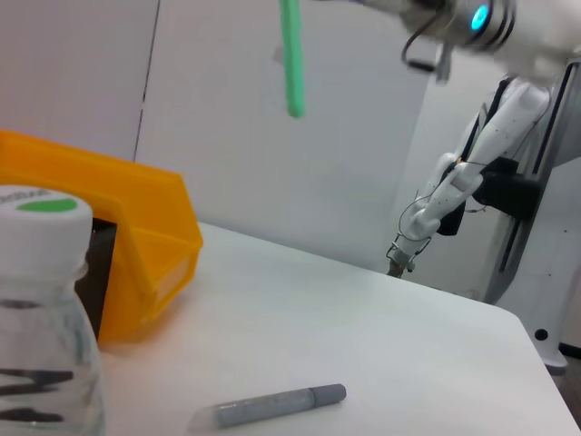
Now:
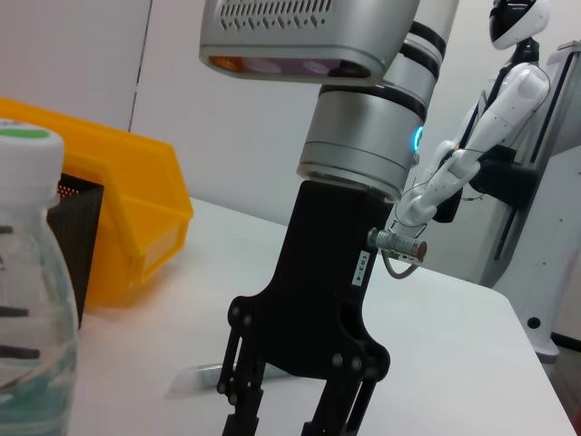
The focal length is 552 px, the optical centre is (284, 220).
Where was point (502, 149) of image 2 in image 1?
[504, 161]
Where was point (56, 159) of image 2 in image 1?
[85, 229]
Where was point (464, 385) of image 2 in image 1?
[482, 414]
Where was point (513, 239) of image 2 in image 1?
[518, 251]
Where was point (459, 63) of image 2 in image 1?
[458, 75]
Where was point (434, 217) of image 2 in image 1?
[438, 230]
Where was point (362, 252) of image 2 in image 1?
moved
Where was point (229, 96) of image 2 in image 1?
[233, 121]
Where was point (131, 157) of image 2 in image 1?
[140, 189]
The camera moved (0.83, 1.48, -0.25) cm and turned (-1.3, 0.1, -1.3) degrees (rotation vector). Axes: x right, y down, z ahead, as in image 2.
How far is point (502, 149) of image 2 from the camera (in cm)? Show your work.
In image 1: (504, 161)
Lens distortion: small
With the camera's turn undone = (504, 161) rotated by (1.3, -0.1, 1.3) degrees = (505, 153)
Shift in y = 153 - 149 = 4 px, too small to triangulate
Estimated depth ~ 193.0 cm
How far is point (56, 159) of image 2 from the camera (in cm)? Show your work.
In image 1: (85, 229)
Lens distortion: small
With the camera's turn undone = (85, 229) rotated by (1.3, -0.1, 1.3) degrees = (84, 212)
Shift in y = 212 - 159 = 53 px
Pixels from centre = 212 - 220 = -8 px
Depth = (focal length * move down - pixels from centre * move ahead) / shift = (552 * 1.48 - (-8) * (-0.25)) / 53 = (816.96 - 2) / 53 = 814.96 / 53 = 15.4 cm
